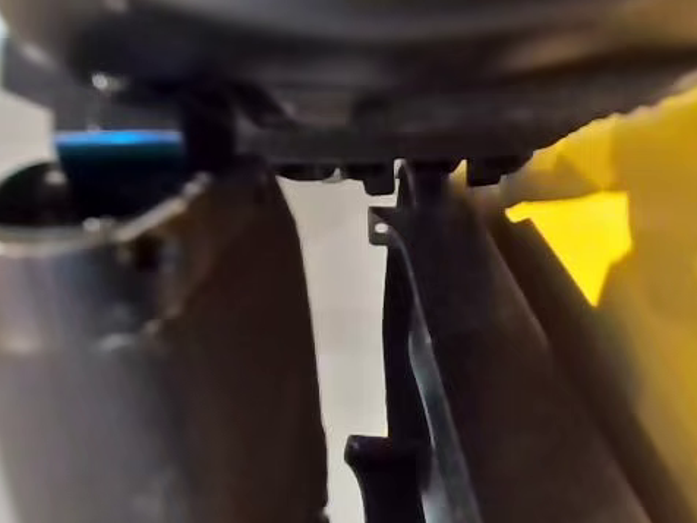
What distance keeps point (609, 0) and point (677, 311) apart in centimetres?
7.7

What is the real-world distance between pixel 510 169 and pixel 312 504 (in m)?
0.07

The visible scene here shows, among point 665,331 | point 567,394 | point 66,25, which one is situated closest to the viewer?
point 66,25

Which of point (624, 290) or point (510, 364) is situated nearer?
point (510, 364)

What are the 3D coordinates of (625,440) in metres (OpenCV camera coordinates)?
(0.063, 0.041, 0.100)

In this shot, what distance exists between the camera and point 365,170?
0.330 feet

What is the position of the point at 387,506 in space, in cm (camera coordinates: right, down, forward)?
(0.8, 4.9, 8.9)

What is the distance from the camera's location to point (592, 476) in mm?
68

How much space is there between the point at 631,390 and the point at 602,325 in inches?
0.69

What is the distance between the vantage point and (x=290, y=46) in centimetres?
5.2

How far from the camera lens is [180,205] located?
4.9 cm

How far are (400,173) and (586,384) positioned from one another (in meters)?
0.07

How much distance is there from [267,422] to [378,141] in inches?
1.80

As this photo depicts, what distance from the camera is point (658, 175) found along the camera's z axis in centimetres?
10.8

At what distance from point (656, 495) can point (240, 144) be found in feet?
0.35

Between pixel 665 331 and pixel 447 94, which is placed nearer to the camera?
pixel 447 94

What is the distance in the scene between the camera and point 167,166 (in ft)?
0.18

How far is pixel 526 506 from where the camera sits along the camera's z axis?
0.07 metres

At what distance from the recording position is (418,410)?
93 mm

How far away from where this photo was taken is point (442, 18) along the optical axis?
0.05 meters

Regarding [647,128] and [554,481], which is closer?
[554,481]

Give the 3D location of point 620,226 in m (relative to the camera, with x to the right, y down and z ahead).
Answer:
(0.072, -0.009, 0.115)

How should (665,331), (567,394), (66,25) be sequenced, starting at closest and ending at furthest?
(66,25) → (567,394) → (665,331)
